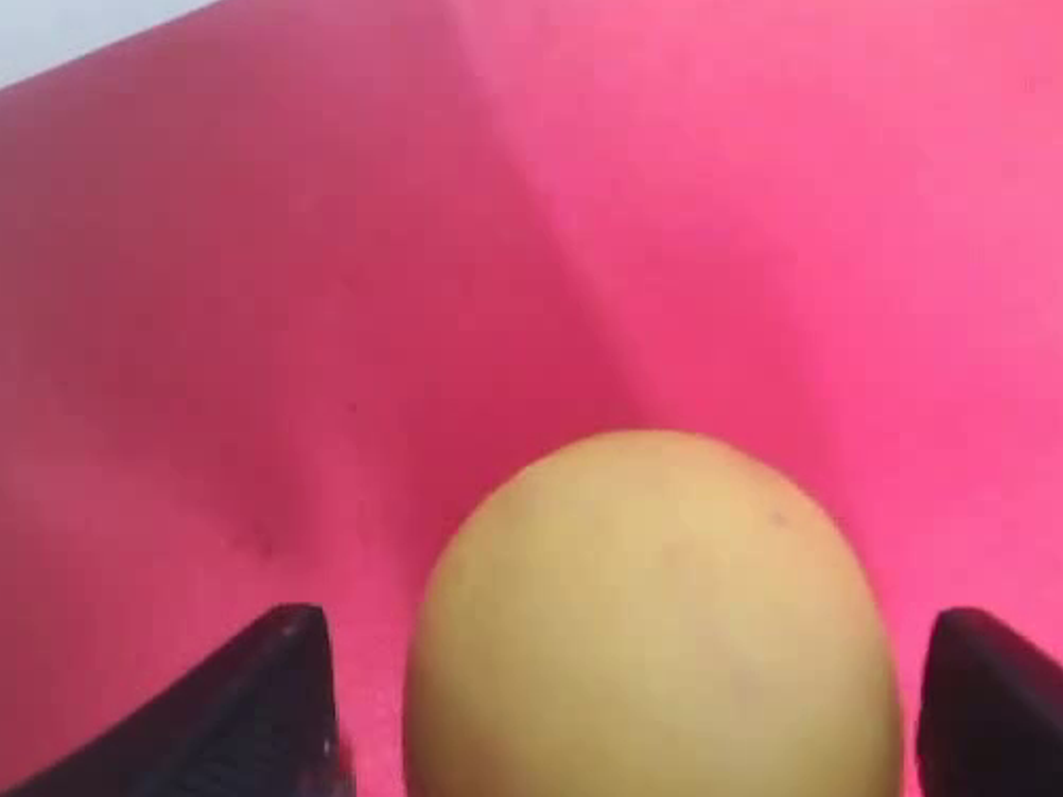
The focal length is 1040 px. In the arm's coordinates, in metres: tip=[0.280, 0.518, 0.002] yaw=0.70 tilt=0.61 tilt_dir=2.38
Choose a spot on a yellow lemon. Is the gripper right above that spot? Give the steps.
Yellow lemon: pixel (650, 668)
Where the gripper would land: (618, 668)
Offset right in the picture ≈ 0.004 m
Offset up in the picture ≈ 0.000 m
Picture right, in the arm's axes = (cos(yaw), sin(yaw)) = (cos(0.70), sin(0.70)) = (0.765, 0.644)
Picture up, in the arm's axes = (-sin(yaw), cos(yaw)) = (-0.644, 0.765)
Move = offset right × picture right + offset up × picture up = 0.004 × (0.765, 0.644) + 0.000 × (-0.644, 0.765) = (0.003, 0.003) m
New position = tip + move = (0.280, 0.518) + (0.003, 0.003) = (0.283, 0.521) m
Distance to move = √(0.003² + 0.003²) = 0.004 m
Lined up (within 0.02 m)? 0.004 < 0.02, so yes
